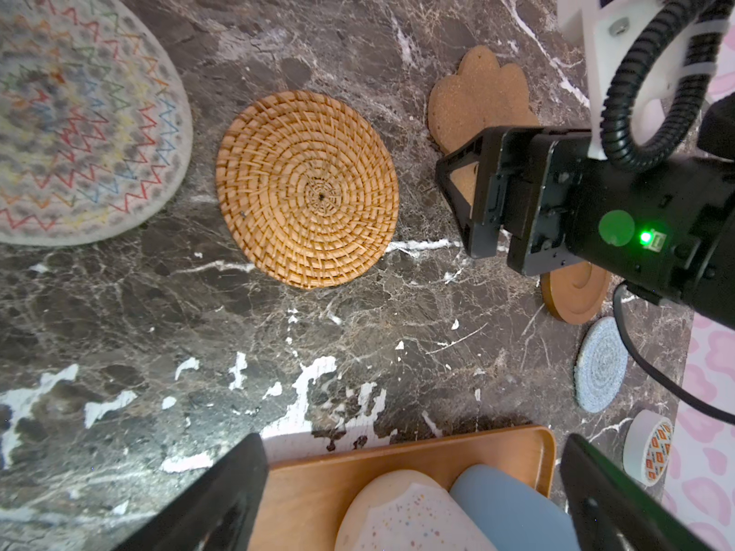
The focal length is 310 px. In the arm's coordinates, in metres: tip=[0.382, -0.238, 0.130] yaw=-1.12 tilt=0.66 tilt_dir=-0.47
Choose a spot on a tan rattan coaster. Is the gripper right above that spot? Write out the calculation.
Tan rattan coaster: at (307, 178)
Going straight down, the gripper lands at: (308, 346)
Error right in the picture: about 0.001 m
Error up in the picture: about 0.096 m
Picture right, in the arm's axes = (cos(yaw), sin(yaw)) = (cos(-1.12), sin(-1.12)) = (0.436, -0.900)
Picture up, in the arm's axes = (-sin(yaw), cos(yaw)) = (0.900, 0.436)
Move = error right * picture right + error up * picture up = 0.001 * (0.436, -0.900) + 0.096 * (0.900, 0.436) = (0.087, 0.041) m
Goal = tip + move = (0.382, -0.238) + (0.087, 0.041) = (0.469, -0.197) m
Length of the move = sqrt(0.087^2 + 0.041^2) = 0.096 m
Lined up (within 0.02 m)? 0.096 >= 0.02, so no
